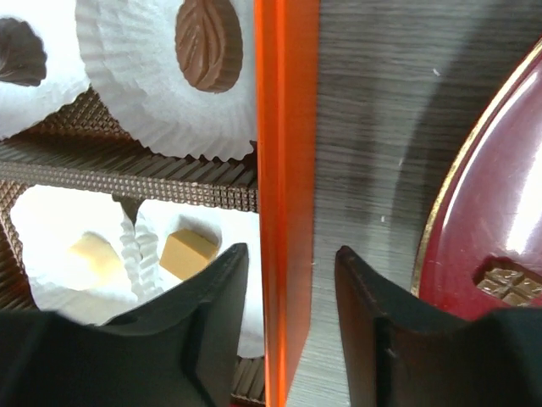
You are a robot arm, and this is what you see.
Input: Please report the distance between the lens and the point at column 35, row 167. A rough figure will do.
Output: ~15 centimeters
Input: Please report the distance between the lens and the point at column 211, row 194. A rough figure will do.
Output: ~13 centimeters
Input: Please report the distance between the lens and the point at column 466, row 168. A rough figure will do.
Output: ~13 centimeters
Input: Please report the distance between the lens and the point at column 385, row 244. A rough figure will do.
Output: ~16 centimeters
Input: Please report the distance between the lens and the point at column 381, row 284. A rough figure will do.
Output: ~10 centimeters
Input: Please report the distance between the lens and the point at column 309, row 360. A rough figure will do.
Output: ~21 centimeters
